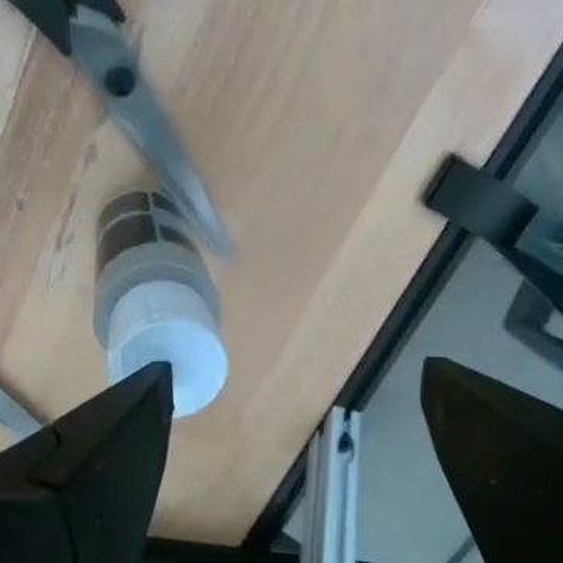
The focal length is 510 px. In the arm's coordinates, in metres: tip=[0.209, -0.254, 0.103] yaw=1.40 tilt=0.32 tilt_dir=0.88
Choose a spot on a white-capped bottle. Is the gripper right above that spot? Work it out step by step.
White-capped bottle: at (158, 297)
Where the gripper would land: (199, 210)
Error right in the image ≈ -0.025 m
Error up in the image ≈ 0.012 m, after correcting for the viewing angle (in raw pixels, the point is below the landing spot)
Image right, in the arm's axes = (cos(yaw), sin(yaw)) = (cos(1.40), sin(1.40)) = (0.170, 0.985)
Image up, in the arm's axes = (-sin(yaw), cos(yaw)) = (-0.985, 0.170)
Move = error right × image right + error up × image up = -0.025 × (0.170, 0.985) + 0.012 × (-0.985, 0.170) = (-0.016, -0.023) m
Goal = tip + move = (0.209, -0.254) + (-0.016, -0.023) = (0.193, -0.277) m
Distance to move = √((-0.016)² + (-0.023)²) = 0.028 m
Lined up (within 0.02 m)? 0.028 ≥ 0.02, so no
